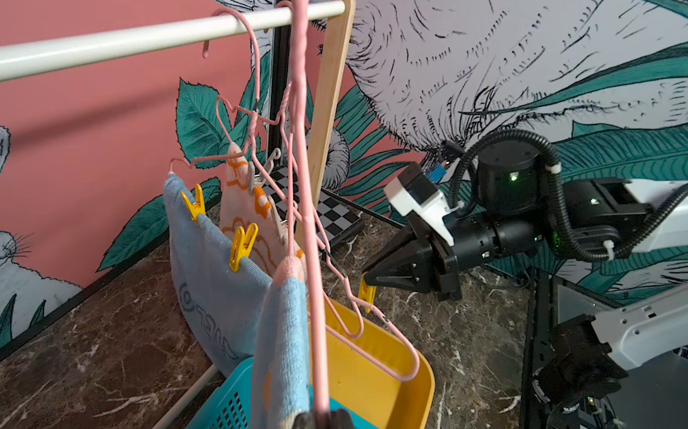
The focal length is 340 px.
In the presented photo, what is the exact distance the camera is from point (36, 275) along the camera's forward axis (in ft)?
1.602

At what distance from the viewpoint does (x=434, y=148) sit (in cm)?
82.7

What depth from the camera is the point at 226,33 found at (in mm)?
258

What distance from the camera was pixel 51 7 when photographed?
41.2 cm

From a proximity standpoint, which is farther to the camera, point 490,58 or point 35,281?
point 490,58

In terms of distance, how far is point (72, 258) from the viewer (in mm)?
536

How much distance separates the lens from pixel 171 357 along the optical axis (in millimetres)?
500

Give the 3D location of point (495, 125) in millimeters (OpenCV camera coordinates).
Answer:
(311, -171, 751)

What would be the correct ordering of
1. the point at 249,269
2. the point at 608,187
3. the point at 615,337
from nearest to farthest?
the point at 249,269 < the point at 608,187 < the point at 615,337

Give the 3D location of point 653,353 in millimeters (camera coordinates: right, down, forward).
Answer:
(399, 171, 470)

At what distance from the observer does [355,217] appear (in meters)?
0.822

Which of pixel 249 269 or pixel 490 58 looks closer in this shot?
pixel 249 269

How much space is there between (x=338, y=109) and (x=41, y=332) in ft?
2.446

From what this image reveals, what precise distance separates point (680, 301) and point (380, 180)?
1.973 feet

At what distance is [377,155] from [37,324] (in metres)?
0.770

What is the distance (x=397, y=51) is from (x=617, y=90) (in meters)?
0.403

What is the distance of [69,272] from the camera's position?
538 millimetres
